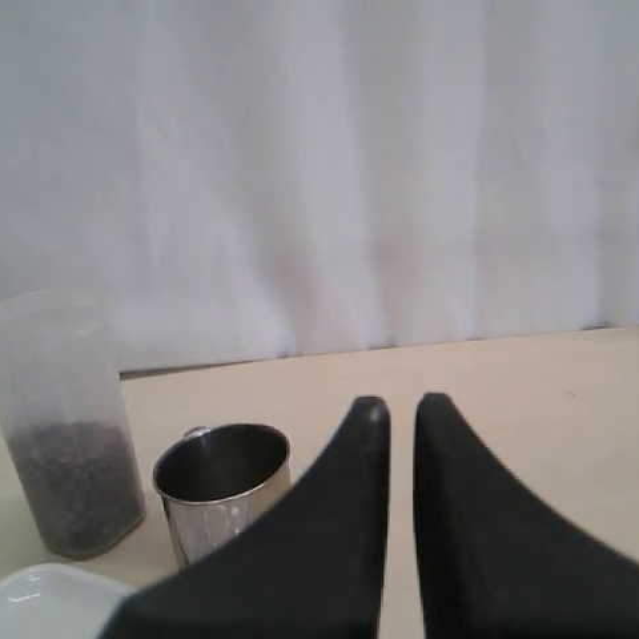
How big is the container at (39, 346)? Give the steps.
Actual size ≈ 18.2 cm
Edge pixels: (20, 296), (119, 540)
Size in pixels = √((119 − 20)² + (540 − 296)²) = 263 px
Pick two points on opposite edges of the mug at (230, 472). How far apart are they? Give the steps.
Actual size ≈ 8.2 cm
Edge pixels: (165, 512), (286, 439)
Size in pixels = √((286 − 165)² + (512 − 439)²) = 141 px
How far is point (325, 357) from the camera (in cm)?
72.9
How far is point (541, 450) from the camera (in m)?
0.532
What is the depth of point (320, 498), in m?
0.080
